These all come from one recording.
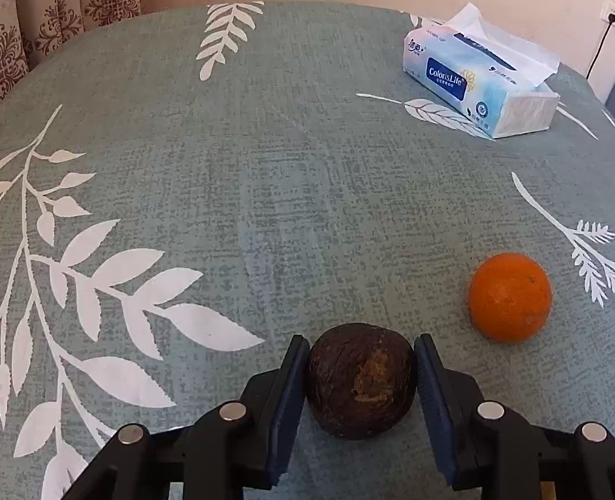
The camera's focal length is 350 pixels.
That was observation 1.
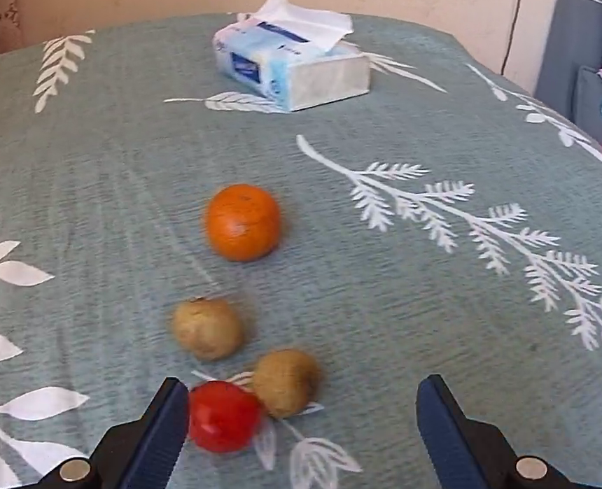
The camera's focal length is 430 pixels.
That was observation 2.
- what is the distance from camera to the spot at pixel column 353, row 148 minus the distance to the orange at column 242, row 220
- 10.0 cm
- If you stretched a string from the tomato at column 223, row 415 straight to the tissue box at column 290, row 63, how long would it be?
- 26.7 cm
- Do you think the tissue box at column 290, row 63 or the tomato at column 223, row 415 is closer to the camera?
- the tomato
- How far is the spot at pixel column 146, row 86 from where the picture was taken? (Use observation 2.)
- 37.2 cm
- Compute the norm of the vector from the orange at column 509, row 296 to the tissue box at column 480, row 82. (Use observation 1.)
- 18.2 cm
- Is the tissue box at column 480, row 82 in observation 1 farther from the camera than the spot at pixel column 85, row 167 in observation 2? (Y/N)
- N
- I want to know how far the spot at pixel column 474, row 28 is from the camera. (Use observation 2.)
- 122.0 cm
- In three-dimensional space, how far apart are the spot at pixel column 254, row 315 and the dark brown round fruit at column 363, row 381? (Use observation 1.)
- 5.6 cm
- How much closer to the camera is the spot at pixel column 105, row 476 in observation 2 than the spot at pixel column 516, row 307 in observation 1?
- 5.0 cm
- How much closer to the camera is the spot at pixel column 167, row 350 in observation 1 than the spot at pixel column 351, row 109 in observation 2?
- 22.1 cm
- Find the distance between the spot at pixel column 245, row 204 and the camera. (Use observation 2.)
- 20.9 cm
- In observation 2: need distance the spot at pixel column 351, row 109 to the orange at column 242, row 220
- 19.2 cm
